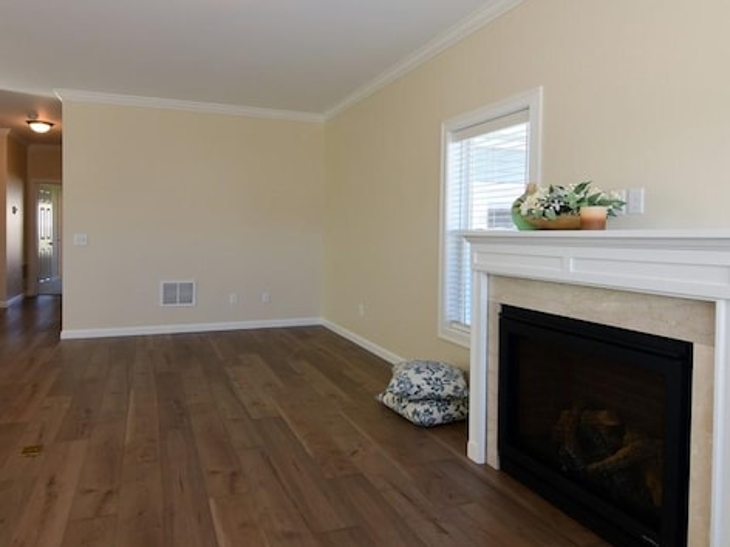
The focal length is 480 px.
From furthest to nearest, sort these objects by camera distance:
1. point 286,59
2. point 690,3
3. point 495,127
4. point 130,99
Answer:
point 130,99
point 286,59
point 495,127
point 690,3

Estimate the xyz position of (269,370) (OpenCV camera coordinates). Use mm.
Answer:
(-856, 853, 4225)

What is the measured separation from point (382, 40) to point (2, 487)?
3736mm

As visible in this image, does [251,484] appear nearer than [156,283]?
Yes

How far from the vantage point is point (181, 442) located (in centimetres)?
275

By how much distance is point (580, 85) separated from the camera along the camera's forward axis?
262 centimetres

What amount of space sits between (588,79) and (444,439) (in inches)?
85.3

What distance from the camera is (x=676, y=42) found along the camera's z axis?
2.18m

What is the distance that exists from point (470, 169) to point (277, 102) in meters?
2.90

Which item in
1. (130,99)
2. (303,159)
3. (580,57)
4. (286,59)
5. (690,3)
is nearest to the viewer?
(690,3)

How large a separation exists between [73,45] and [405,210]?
10.1ft

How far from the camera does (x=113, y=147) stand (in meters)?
5.14

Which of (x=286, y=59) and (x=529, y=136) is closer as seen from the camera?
(x=529, y=136)

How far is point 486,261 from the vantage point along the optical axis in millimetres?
2615

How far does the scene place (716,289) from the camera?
1.60 m

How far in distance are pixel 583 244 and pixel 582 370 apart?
57cm

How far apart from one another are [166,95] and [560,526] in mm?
5194

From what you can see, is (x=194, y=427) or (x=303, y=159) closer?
(x=194, y=427)

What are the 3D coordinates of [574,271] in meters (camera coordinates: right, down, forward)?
(0.87, -0.01, 2.10)

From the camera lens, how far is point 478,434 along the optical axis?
2.70m

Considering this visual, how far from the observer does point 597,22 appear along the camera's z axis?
99.1 inches

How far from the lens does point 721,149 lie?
6.69 ft

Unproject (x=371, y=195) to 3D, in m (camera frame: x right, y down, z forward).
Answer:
(0.06, -0.82, 4.96)
